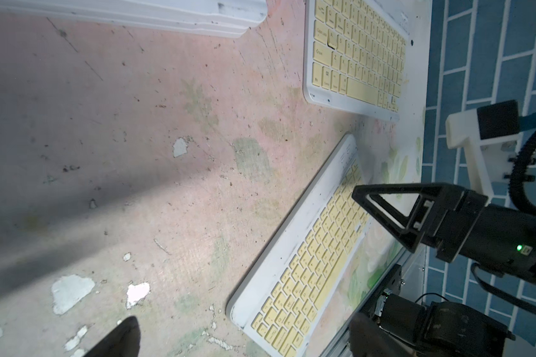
What is the Euclidean distance from the gripper fingertips to the yellow-keyed keypad at <291, 309> (millimeters)? Format: JSON Answer: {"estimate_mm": 172}
